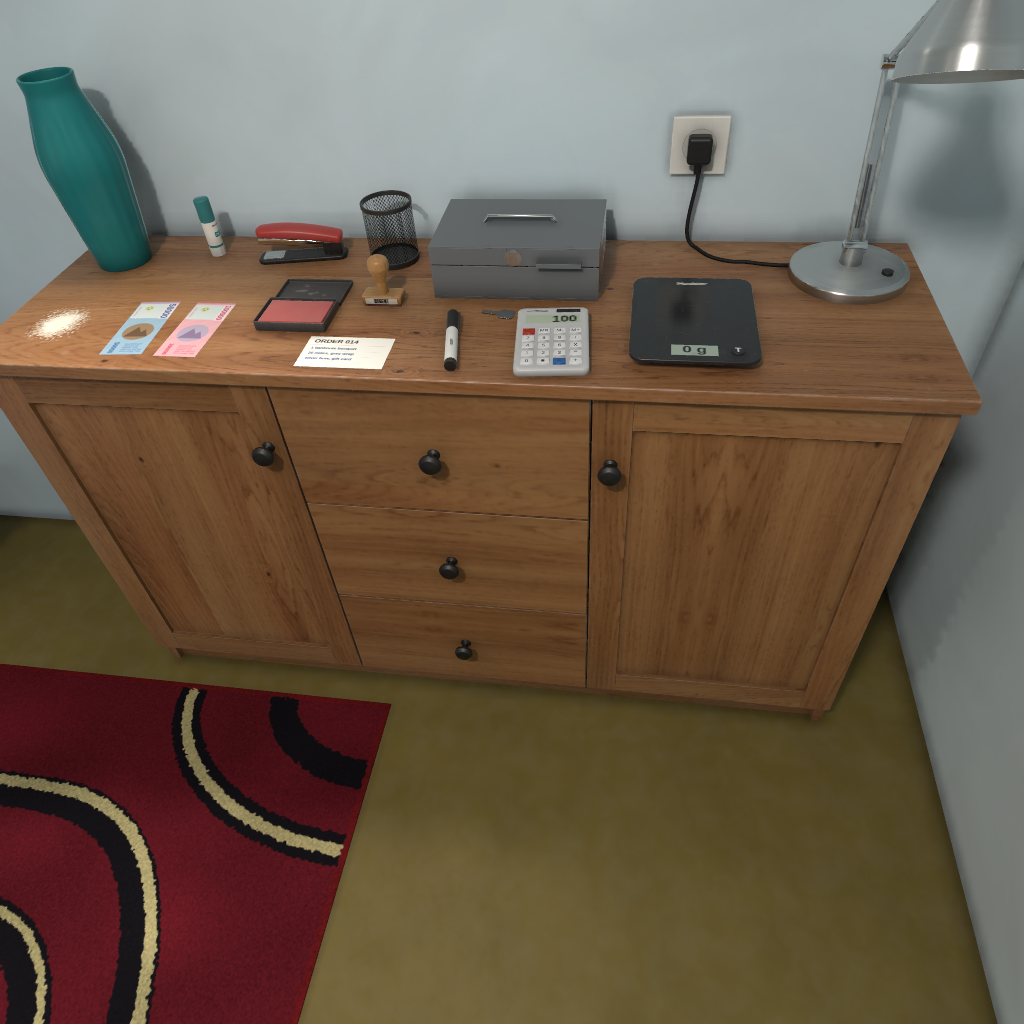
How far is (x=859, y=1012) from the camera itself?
115.0 centimetres

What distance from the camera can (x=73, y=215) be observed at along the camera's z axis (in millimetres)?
1215

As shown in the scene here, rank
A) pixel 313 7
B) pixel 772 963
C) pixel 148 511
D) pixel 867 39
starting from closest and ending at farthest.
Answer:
pixel 867 39 → pixel 313 7 → pixel 772 963 → pixel 148 511

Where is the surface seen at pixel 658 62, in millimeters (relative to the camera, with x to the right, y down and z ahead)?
(208, -639, 1077)

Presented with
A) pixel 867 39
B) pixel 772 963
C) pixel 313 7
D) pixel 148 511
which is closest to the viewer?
pixel 867 39

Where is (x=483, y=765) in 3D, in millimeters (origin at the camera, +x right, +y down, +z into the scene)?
(-55, 492, 1469)

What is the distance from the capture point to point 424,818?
1.401 meters

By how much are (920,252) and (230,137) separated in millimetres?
1133

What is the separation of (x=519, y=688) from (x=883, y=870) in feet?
2.381

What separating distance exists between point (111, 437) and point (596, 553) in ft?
2.604

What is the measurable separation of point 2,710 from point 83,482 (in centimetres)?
67.7

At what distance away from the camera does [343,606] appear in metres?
1.423

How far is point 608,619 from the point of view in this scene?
4.370 ft

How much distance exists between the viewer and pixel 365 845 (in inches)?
54.03

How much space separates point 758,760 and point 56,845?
1.321 metres

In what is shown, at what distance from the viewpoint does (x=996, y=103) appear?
105.2 cm

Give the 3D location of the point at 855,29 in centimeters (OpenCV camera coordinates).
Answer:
(46.1, -64.7, 101.6)

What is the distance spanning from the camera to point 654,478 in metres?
1.096

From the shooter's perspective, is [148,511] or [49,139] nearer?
[49,139]

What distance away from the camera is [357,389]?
1.035m

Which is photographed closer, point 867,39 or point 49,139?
point 867,39

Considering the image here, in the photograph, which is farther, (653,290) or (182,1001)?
(182,1001)

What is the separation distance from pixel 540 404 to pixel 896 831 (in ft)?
3.295
